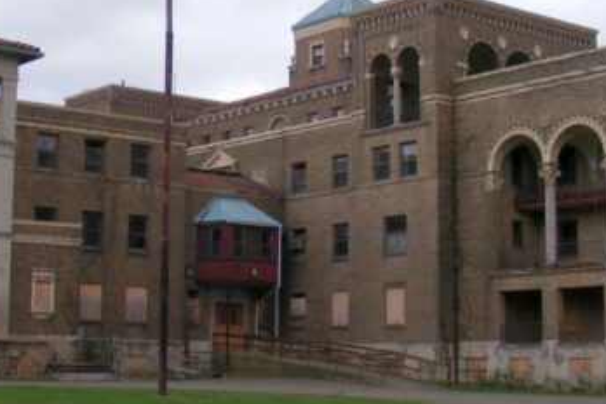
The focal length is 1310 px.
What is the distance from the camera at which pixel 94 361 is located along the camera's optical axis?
167 feet

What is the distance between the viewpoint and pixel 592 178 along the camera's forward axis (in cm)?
5697

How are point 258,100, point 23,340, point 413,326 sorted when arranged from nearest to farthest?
point 23,340 → point 413,326 → point 258,100

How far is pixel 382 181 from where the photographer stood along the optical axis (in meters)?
60.8

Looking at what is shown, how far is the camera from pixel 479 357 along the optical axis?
56.5 m

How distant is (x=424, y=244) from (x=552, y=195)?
6013 mm

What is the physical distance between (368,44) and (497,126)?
27.2ft

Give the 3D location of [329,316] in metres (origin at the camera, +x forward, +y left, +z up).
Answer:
(62.57, -1.27, -5.40)

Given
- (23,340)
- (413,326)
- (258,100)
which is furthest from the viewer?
(258,100)

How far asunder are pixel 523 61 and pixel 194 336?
66.7ft

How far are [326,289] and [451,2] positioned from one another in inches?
581

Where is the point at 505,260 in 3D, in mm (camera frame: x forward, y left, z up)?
(57575, -8773, -2520)

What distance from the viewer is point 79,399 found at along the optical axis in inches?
1119

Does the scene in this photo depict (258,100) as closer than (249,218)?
No

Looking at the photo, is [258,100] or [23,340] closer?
[23,340]

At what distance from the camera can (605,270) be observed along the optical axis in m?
52.1

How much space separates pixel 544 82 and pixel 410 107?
30.5 feet

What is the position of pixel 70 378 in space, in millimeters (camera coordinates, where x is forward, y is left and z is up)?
(45602, 8111, -6175)

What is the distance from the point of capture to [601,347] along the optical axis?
170 ft

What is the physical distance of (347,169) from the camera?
63.4m

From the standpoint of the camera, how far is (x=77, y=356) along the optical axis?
5153cm

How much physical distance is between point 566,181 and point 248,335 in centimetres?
1554

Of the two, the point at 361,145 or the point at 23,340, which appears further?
the point at 361,145
